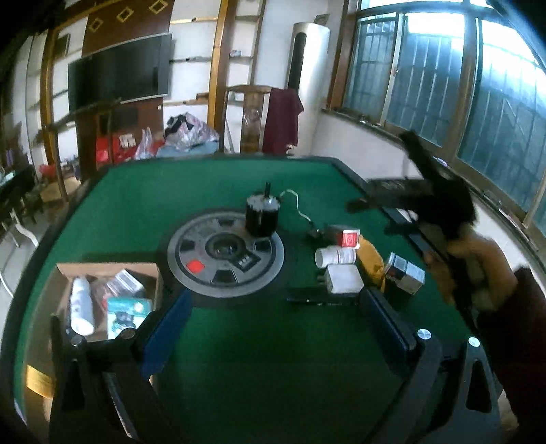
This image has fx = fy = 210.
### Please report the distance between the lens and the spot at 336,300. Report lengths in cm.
25.6

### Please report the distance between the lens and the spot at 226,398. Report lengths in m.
0.154

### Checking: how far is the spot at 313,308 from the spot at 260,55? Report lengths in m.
2.121

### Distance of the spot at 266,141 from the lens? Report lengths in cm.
116.1

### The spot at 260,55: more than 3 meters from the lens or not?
no

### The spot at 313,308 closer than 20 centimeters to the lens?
no

